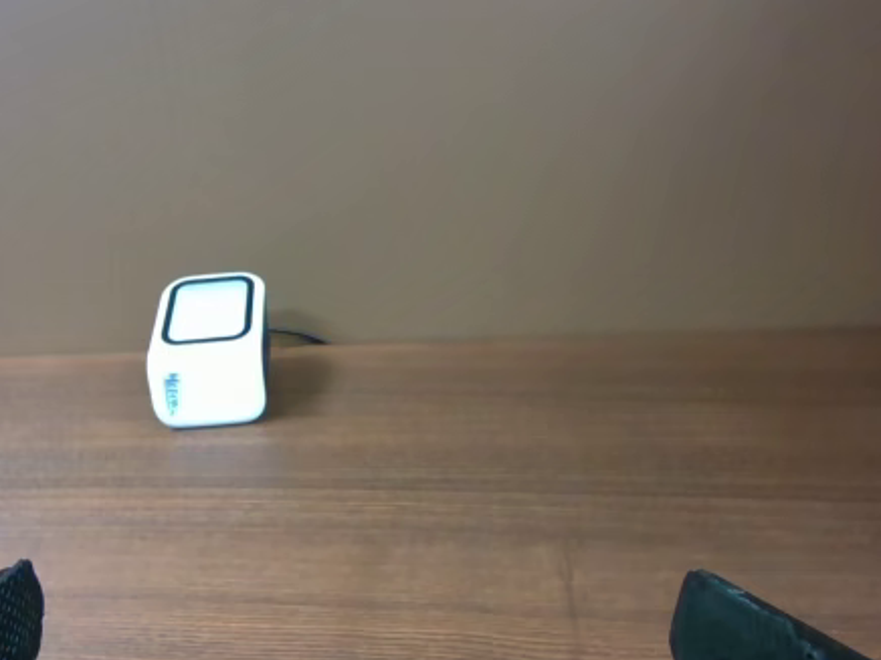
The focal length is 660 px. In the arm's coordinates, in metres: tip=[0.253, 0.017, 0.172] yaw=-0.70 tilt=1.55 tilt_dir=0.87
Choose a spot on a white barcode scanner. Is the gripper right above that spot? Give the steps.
White barcode scanner: at (209, 346)
Where the gripper would land: below the picture
Gap right in the picture ~ -0.125 m
Gap up in the picture ~ 0.393 m
Picture right, in the arm's axes = (cos(yaw), sin(yaw)) = (cos(-0.70), sin(-0.70)) = (0.765, -0.644)
Picture up, in the arm's axes = (-sin(yaw), cos(yaw)) = (0.644, 0.765)
Move = gap right * picture right + gap up * picture up = -0.125 * (0.765, -0.644) + 0.393 * (0.644, 0.765) = (0.157, 0.381) m
Goal = tip + move = (0.253, 0.017) + (0.157, 0.381) = (0.410, 0.398) m
Length of the move = sqrt(0.157**2 + 0.381**2) = 0.412 m
Lined up (within 0.02 m)? 0.412 >= 0.02, so no
